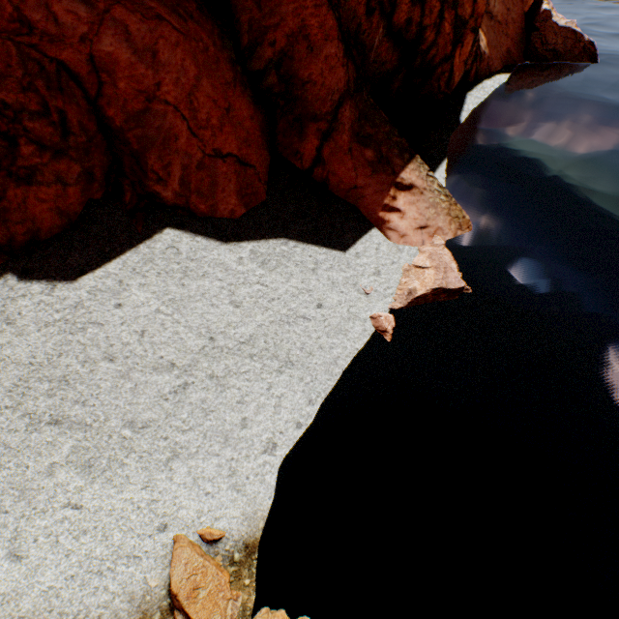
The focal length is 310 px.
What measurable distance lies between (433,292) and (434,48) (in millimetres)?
13358

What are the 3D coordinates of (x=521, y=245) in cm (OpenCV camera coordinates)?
(755, -229, 1100)

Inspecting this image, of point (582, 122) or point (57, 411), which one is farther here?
point (582, 122)

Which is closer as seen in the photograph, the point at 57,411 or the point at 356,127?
the point at 57,411

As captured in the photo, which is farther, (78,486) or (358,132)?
(358,132)

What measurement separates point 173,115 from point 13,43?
11.6 ft

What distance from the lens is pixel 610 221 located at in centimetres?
1173

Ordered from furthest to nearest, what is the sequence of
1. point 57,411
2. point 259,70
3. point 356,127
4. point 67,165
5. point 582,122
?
point 582,122 → point 356,127 → point 259,70 → point 67,165 → point 57,411

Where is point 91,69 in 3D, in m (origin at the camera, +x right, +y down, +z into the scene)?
(-5.35, -5.90, 7.59)

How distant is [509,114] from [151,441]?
22.3 metres

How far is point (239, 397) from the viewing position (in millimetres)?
7289

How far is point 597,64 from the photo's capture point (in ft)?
70.5

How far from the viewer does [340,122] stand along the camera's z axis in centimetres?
1046

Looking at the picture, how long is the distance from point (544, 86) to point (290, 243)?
2163 cm

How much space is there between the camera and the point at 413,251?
1067cm

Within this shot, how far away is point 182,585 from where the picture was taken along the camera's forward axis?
5312mm

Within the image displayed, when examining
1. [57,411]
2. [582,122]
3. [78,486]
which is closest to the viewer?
[78,486]

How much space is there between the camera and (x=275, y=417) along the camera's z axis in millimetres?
7301

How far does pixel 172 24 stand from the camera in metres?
8.36

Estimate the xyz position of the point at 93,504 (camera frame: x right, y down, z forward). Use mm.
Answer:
(-4043, 3645, 5789)

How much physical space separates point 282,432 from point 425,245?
7881 millimetres

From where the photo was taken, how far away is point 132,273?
305 inches

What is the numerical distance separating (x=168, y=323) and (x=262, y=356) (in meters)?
2.40
